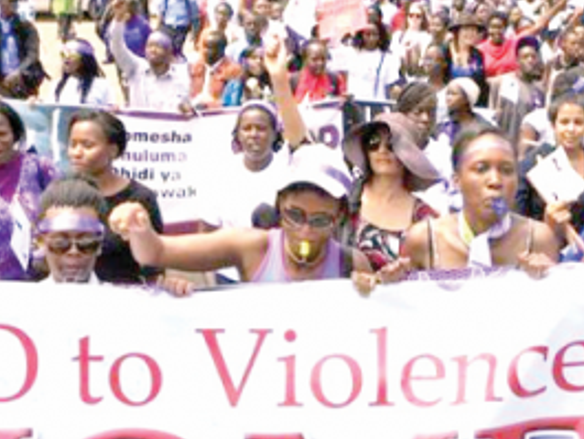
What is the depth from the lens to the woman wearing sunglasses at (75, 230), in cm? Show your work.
Edges: (70, 177), (70, 283)
Physical span parallel to the image plane ≈ 28.9 cm
Span in pixels = 283 - 177 = 106 px
Focal length ≈ 1320 px
Depth = focal length * physical span / span in pixels = 1320 * 28.9 / 106 = 359.9 cm
